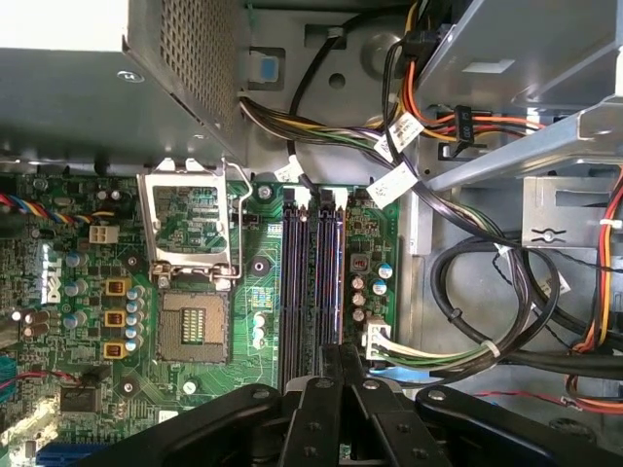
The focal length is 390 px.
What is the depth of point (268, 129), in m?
0.218
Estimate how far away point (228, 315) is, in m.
0.225
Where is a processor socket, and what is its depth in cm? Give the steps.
Pixel: (190, 322)
Edge pixels: (159, 325), (228, 328)
Size in pixels = √((228 − 159)² + (328 − 325)²) = 69 px
Actual size ≈ 4.1 cm
Depth = focal length × actual size / size in pixels = 390 × 4.1 / 69 = 23.2 cm
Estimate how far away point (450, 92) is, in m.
0.200
